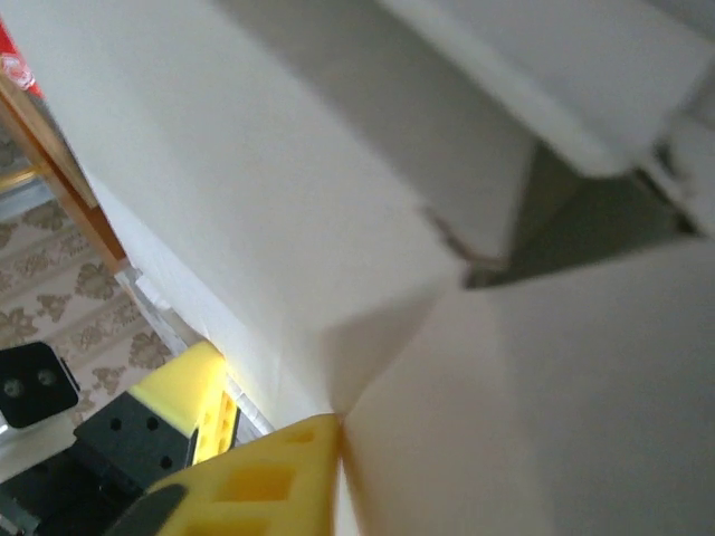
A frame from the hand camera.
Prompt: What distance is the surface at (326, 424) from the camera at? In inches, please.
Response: ~3.4 inches.

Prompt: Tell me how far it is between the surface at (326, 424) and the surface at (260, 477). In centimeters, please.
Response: ~1.7 centimeters.

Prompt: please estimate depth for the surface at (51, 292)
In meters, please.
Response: ~0.673 meters.

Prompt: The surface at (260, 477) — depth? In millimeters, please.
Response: ~72 millimeters.

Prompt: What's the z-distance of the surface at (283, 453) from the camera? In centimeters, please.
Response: ~7.3 centimeters.

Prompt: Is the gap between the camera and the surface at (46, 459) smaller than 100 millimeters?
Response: No.

